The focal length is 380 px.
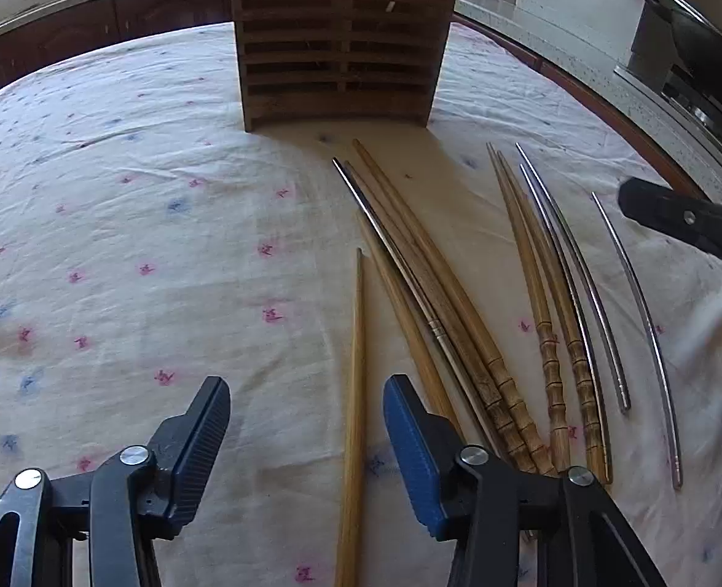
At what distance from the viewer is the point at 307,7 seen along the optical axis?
0.181 m

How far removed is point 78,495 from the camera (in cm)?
5.7

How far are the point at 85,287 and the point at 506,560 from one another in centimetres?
18.8

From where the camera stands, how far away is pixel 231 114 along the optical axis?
25.2cm

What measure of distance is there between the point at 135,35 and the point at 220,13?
0.959 ft

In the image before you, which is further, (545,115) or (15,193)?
(545,115)

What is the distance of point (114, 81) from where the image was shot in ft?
0.942

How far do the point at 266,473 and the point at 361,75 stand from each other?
0.242 m

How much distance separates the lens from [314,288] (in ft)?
0.542

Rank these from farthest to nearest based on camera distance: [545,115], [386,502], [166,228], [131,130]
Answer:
[545,115] → [131,130] → [166,228] → [386,502]

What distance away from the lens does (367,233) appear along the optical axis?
191mm

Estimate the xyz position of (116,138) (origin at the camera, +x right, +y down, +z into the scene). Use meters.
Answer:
(-0.176, -0.116, 0.220)

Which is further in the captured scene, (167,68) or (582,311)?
(167,68)

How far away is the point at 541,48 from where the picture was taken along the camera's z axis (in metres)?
0.453

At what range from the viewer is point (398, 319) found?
16.3 cm

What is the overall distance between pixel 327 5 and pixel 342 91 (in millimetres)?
66

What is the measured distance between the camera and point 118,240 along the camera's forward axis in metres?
0.164

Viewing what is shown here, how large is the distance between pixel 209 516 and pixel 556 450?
0.135m

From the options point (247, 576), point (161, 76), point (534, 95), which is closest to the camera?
point (247, 576)

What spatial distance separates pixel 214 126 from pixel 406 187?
143 mm

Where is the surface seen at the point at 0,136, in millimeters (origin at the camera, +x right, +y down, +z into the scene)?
(-345, -158, 218)

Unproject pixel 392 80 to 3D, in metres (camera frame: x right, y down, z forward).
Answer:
(0.027, -0.150, 0.239)

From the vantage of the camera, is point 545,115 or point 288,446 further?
point 545,115
